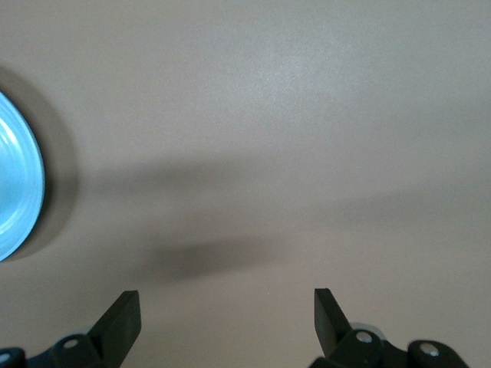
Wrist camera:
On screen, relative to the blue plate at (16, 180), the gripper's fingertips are lower.
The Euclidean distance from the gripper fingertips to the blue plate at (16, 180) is 9.4 in.
